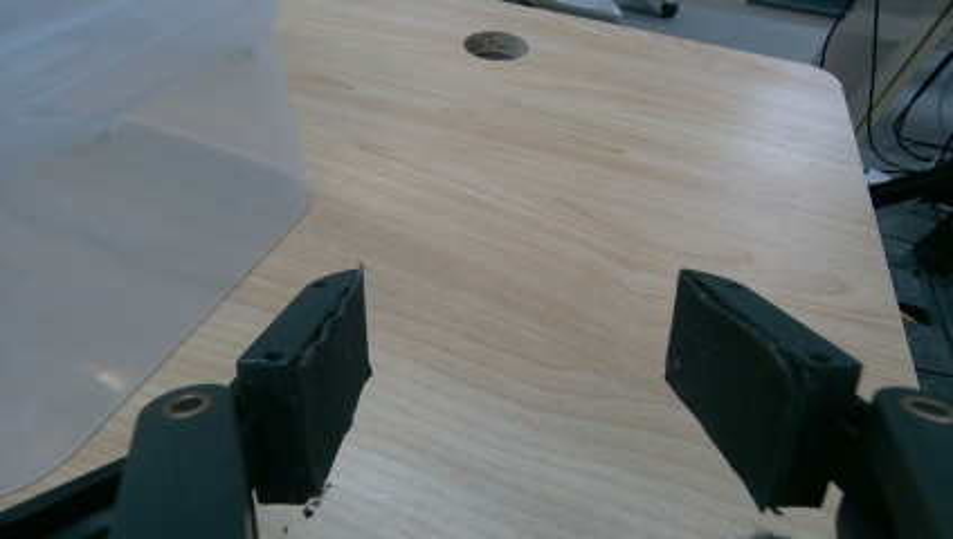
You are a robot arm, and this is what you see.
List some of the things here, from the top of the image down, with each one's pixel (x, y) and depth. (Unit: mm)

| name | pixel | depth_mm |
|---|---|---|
| black cable | [904, 142] | 1261 |
| translucent plastic container | [151, 153] | 149 |

